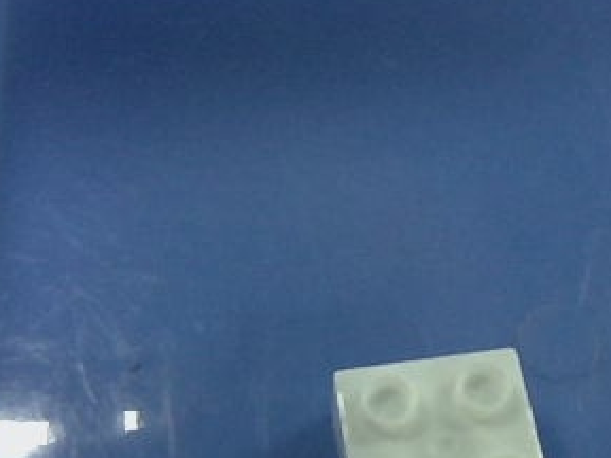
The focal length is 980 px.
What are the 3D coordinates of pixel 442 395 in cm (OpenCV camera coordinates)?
(2.3, 2.8, 16.0)

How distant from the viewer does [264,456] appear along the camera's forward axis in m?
0.176

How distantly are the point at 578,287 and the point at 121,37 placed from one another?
114mm

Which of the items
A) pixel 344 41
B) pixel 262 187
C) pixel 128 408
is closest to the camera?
pixel 128 408

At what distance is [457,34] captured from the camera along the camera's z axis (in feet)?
0.746

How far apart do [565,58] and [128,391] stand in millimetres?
122

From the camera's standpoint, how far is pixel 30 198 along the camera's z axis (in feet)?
0.674

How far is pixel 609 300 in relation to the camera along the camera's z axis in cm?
19.1

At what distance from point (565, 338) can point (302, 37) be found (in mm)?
92

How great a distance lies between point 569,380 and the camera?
7.17 inches

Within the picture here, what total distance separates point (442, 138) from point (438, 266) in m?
0.032

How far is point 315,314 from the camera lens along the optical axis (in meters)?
0.191

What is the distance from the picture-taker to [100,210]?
0.204 metres

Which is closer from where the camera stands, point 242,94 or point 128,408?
point 128,408

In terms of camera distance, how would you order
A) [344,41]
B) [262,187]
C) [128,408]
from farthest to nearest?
[344,41] > [262,187] > [128,408]

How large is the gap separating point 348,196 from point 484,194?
1.12 inches

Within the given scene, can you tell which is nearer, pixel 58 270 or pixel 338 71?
pixel 58 270

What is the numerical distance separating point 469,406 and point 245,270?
58 mm

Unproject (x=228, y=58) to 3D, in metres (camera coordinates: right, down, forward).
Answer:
(-0.017, -0.038, 0.224)

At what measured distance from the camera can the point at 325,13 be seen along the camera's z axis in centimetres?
23.1

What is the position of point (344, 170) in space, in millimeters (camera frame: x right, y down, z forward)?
(8, -12, 208)

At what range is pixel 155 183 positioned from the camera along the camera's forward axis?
0.679 ft
